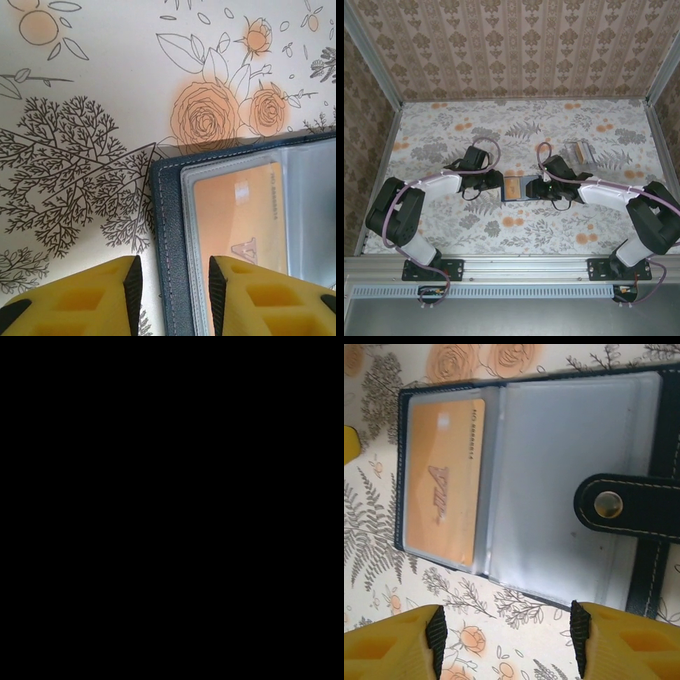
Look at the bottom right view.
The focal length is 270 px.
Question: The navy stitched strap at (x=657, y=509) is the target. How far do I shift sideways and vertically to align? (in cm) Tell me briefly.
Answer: Shift it 5.2 centimeters right and 3.2 centimeters up.

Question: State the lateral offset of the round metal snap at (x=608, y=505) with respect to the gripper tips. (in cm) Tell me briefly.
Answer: Should be 3.7 centimeters right.

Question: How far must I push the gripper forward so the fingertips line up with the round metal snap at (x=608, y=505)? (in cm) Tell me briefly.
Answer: Approx. 2.2 centimeters.

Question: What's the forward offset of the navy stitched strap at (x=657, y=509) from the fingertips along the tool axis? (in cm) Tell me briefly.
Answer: Roughly 1.7 centimeters.

